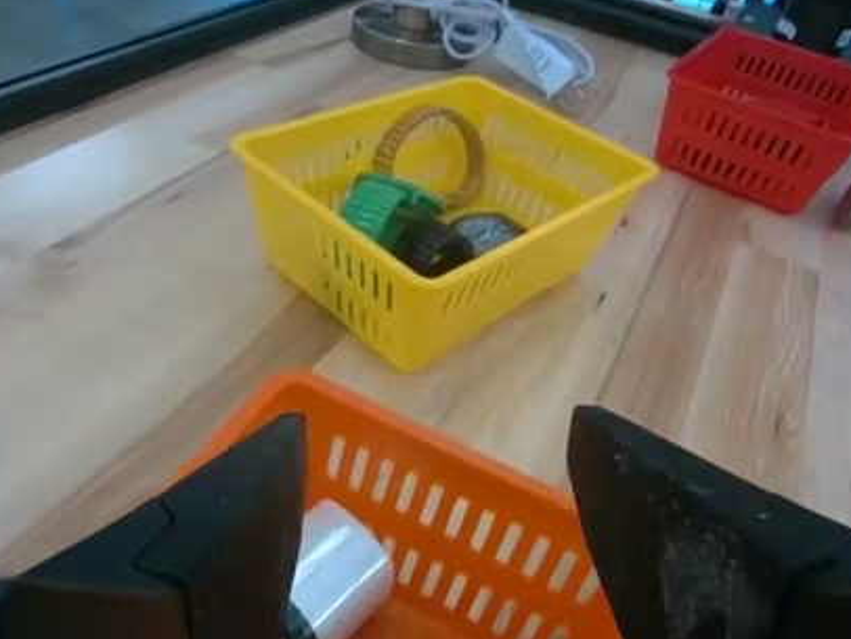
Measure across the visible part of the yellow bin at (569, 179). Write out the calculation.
Physical span ≈ 16.3 cm
Edges: (279, 268), (629, 151)
Span in pixels = √((629 - 279)² + (268 - 151)²) = 369 px
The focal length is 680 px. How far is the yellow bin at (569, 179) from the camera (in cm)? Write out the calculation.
Depth = focal length × physical span / span in pixels = 680 × 16.3 / 369 = 30.0 cm
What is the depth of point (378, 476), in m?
0.173
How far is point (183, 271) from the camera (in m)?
0.290
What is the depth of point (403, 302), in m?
0.230
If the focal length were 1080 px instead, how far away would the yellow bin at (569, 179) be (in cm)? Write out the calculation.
Depth = focal length × physical span / span in pixels = 1080 × 16.3 / 369 = 47.7 cm
